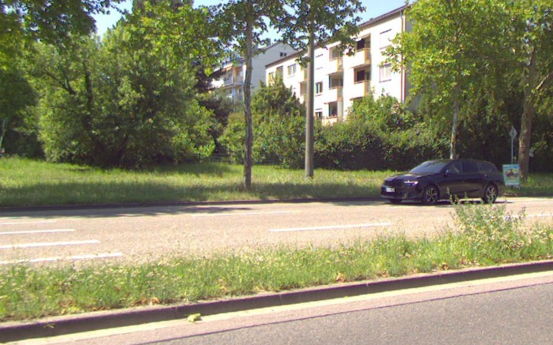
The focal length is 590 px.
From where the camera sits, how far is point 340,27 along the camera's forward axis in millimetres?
23315

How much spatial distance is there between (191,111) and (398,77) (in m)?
16.8

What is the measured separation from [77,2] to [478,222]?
50.2ft

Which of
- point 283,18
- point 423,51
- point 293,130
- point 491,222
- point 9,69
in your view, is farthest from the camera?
point 9,69

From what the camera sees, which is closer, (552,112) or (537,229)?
(537,229)

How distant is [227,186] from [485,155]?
29.4 meters

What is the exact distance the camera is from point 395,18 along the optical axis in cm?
4769

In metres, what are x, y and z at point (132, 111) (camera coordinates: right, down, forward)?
(-8.55, -3.50, 35.17)

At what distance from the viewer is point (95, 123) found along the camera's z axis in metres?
33.3

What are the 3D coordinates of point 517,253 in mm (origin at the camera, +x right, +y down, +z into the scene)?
(3025, 975, 7484)

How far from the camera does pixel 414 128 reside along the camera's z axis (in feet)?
152

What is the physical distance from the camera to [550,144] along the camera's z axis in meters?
48.8

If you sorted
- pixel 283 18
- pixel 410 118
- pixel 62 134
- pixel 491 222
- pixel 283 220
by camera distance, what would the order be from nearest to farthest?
pixel 491 222 < pixel 283 220 < pixel 283 18 < pixel 62 134 < pixel 410 118

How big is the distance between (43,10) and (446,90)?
19.2 metres

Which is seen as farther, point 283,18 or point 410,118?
point 410,118

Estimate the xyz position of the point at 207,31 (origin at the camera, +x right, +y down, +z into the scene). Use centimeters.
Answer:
(-250, -493, 2131)

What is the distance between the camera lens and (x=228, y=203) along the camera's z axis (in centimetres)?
1608

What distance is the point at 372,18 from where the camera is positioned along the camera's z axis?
168ft

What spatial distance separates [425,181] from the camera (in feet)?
61.0

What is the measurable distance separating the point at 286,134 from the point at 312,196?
65.5 feet

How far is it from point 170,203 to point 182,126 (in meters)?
27.9

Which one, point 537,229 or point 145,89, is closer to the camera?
point 537,229

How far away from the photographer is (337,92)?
57179 millimetres
